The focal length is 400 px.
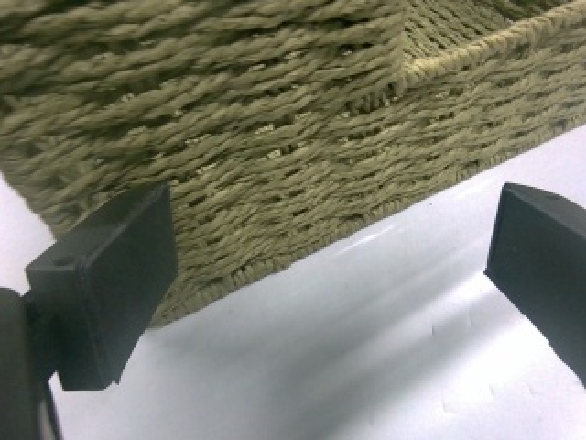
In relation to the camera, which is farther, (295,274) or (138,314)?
(295,274)

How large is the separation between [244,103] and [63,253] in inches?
1.94

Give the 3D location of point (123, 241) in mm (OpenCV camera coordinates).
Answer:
(-30, 4, 73)

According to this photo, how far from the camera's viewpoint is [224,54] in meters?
0.081

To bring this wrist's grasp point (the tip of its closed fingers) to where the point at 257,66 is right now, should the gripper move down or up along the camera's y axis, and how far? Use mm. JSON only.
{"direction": "up", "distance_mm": 29}

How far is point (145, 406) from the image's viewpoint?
122 mm

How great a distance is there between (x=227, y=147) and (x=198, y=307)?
0.066 metres

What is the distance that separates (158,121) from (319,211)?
2.62 inches

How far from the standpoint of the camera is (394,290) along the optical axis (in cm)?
14.2

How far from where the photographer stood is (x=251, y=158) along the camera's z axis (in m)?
0.107

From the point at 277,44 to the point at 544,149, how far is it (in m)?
0.158

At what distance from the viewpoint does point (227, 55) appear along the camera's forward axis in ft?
0.268

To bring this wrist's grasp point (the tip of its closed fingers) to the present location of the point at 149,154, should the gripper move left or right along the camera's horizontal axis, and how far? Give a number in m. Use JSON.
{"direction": "left", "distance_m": 0.041}

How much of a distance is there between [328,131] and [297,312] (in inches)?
2.52

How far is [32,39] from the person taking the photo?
0.065m

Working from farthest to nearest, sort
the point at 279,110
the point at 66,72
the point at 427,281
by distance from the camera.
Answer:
the point at 427,281 > the point at 279,110 > the point at 66,72

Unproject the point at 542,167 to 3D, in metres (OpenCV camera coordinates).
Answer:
(0.115, -0.024, 0.176)

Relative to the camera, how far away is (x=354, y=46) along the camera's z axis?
92mm

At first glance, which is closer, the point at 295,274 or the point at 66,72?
the point at 66,72

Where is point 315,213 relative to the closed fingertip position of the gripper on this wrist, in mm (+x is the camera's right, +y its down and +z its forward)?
(-1, 2, 30)

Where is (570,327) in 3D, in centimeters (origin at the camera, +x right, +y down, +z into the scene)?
(5.3, 2.1, 7.3)

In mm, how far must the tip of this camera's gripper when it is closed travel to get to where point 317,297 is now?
48

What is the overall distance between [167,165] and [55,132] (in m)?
0.024

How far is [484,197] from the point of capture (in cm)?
16.7

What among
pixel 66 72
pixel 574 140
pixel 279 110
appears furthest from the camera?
pixel 574 140

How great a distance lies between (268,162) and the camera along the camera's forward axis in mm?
111
